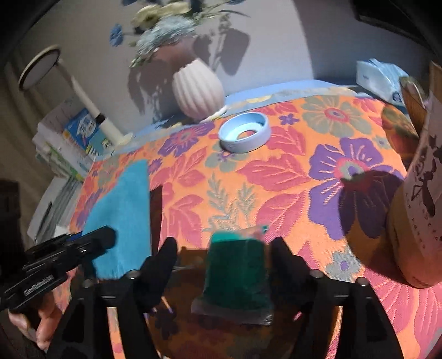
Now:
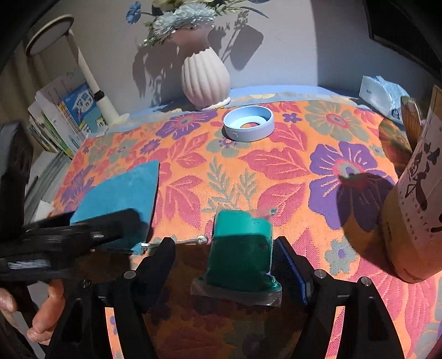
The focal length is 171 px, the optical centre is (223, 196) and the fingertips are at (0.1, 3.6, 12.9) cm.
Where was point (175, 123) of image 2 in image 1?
[175, 139]
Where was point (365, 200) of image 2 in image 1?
[370, 202]
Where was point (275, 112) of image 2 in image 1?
[272, 116]
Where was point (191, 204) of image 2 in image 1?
[193, 225]
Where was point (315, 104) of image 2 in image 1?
[312, 100]
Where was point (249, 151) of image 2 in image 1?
[246, 163]
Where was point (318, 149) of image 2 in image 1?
[317, 151]
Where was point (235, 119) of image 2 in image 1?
[231, 129]
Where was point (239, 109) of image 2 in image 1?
[234, 118]
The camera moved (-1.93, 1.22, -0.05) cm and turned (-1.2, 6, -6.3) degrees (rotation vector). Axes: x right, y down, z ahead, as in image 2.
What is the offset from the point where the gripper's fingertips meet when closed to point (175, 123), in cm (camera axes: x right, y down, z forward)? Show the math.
Same point in image 1: (175, 139)
Lens distortion: too large to triangulate
Depth by eye: about 28.7 cm
Right of the camera: about -8.9 cm
Down from the camera: about -13.5 cm
Offset = (right, down, depth) - fingertips = (-8.9, -13.5, 28.7) - (0.1, 3.6, 12.9) = (-9.0, -17.1, 15.8) cm
Would closing now pinch that exact spot? no
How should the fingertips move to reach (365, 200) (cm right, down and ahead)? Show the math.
Same point in image 1: (370, 202)
Lens distortion: too large to triangulate
Depth by eye: about 11.6 cm
Right of the camera: about 13.0 cm
Down from the camera: about 0.4 cm
Offset = (right, down, depth) - fingertips = (13.0, 0.4, 11.6) - (0.1, 3.6, 12.9) = (12.9, -3.2, -1.3) cm
Would closing now pinch that exact spot? no
